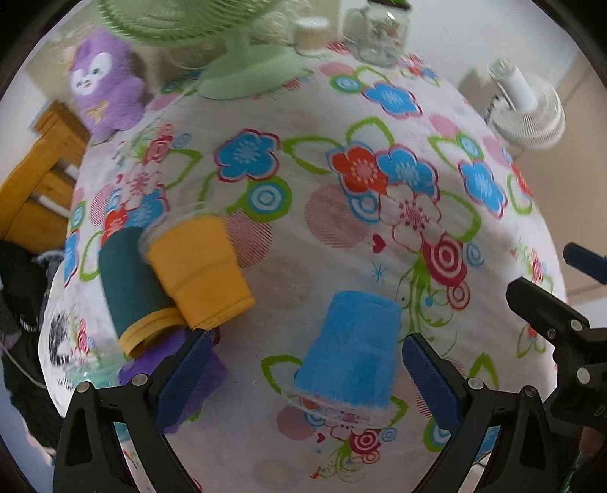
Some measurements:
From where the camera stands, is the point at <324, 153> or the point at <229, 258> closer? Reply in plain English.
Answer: Between the point at <324, 153> and the point at <229, 258>, the one that comes first in depth is the point at <229, 258>.
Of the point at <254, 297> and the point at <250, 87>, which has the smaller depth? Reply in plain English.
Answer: The nearer to the camera, of the point at <254, 297> and the point at <250, 87>, is the point at <254, 297>.
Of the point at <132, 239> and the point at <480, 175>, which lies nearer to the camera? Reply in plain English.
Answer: Out of the point at <132, 239> and the point at <480, 175>, closest to the camera is the point at <132, 239>.
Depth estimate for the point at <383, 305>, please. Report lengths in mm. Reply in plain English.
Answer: Measured from the camera, the point at <383, 305> is 142 mm away.
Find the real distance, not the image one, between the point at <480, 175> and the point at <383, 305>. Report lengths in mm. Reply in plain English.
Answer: The point at <383, 305> lies at a distance from the point at <480, 175> of about 238 mm.
